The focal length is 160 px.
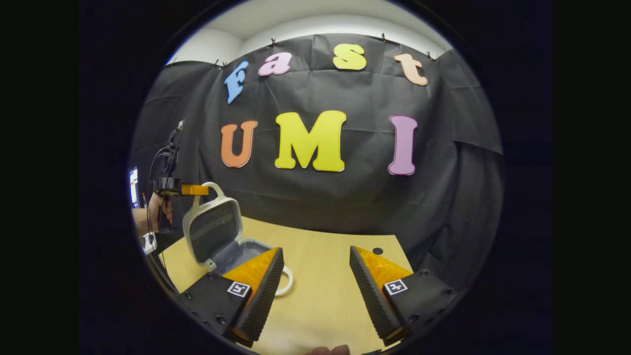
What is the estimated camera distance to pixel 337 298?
0.424 metres

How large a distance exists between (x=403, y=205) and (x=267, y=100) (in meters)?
1.005

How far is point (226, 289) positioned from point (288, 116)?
0.875m

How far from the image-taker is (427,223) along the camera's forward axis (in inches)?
28.72

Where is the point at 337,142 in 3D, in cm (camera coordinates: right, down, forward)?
(11.8, -27.1, 73.9)

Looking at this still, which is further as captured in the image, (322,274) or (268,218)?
(268,218)

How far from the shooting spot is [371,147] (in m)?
0.702

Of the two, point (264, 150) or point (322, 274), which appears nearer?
point (322, 274)

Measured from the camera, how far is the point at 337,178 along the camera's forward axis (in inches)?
30.68

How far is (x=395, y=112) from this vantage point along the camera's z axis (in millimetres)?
630

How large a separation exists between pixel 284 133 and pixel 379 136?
1.571 ft

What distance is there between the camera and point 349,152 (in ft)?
2.422

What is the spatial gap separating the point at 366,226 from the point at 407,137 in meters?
0.562

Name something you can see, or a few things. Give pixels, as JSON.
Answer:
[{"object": "suitcase", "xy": [212, 234]}]

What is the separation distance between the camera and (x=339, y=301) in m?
0.410

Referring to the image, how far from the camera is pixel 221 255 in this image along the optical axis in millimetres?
457

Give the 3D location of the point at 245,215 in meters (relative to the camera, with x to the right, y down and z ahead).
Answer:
(-0.441, 0.169, 0.989)
